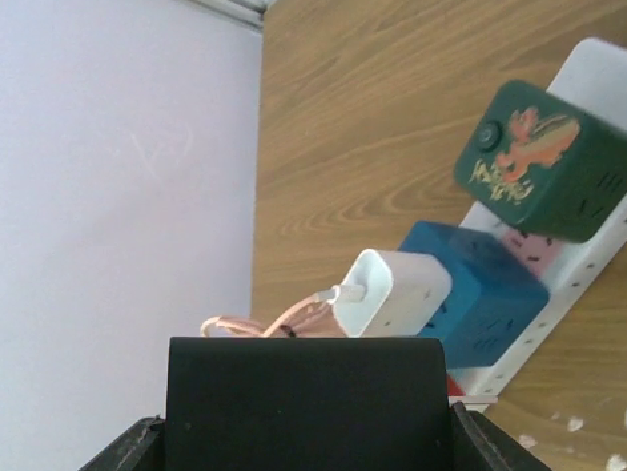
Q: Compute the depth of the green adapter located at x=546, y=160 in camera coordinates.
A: Approx. 22.4 cm
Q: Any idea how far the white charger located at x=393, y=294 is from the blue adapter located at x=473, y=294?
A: Approx. 4.1 cm
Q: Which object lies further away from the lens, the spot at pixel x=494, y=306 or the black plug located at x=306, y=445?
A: The spot at pixel x=494, y=306
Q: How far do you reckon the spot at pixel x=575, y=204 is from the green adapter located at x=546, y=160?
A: Approx. 2.8 cm
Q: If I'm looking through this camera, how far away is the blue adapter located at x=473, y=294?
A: Approx. 24.5 cm
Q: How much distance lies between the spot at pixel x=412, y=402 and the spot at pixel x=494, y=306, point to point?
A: Approx. 17.8 cm
